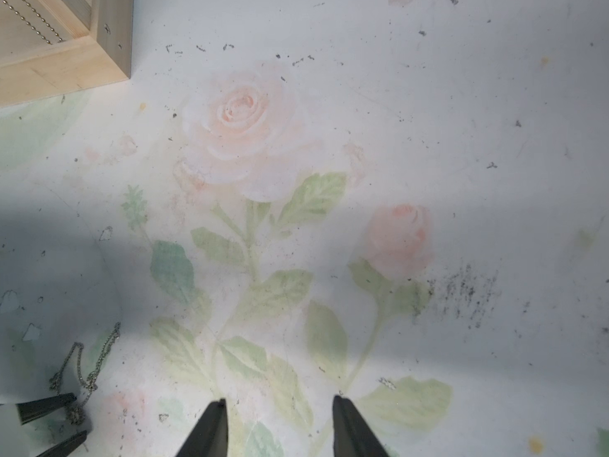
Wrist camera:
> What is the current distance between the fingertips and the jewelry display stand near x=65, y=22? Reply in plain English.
The jewelry display stand is 28.9 centimetres away.
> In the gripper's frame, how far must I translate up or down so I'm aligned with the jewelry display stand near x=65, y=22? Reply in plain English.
It's 13.9 centimetres up.
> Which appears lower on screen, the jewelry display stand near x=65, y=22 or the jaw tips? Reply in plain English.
In the image, the jaw tips appear lower than the jewelry display stand near x=65, y=22.
